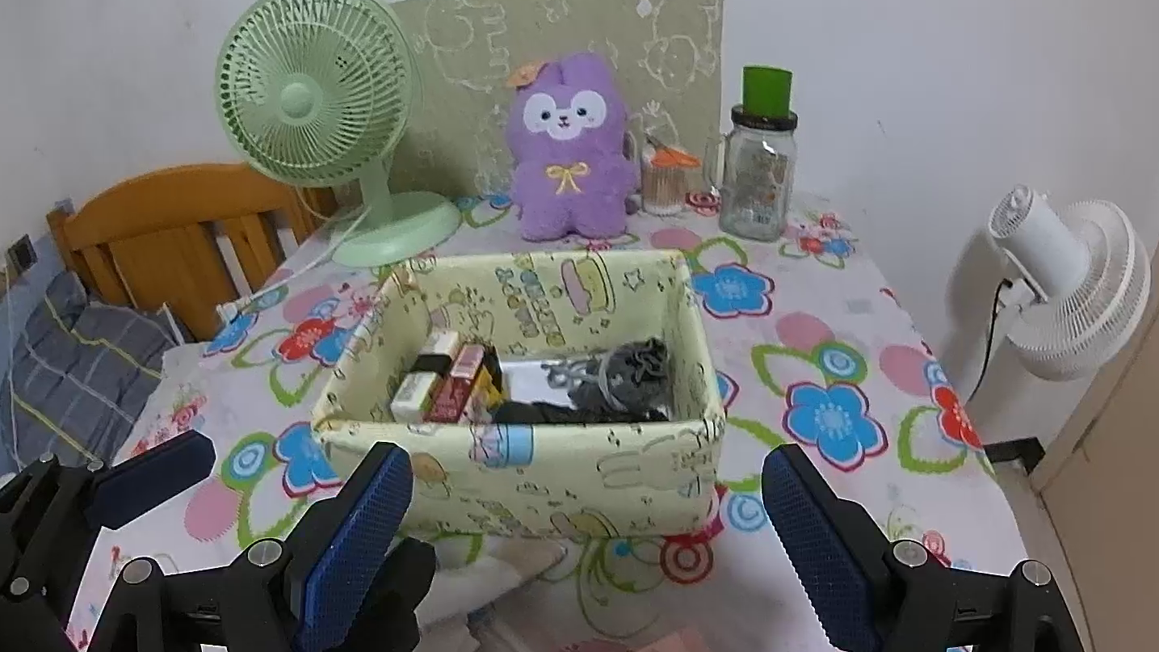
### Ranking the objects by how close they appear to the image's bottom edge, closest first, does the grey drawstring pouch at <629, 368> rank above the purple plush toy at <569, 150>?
yes

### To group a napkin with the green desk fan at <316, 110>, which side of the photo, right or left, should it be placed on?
left

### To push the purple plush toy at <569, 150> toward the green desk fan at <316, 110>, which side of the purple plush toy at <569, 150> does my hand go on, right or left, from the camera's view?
right

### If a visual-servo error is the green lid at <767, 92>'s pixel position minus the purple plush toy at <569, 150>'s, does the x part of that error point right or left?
right

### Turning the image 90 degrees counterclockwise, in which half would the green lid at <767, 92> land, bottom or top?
top

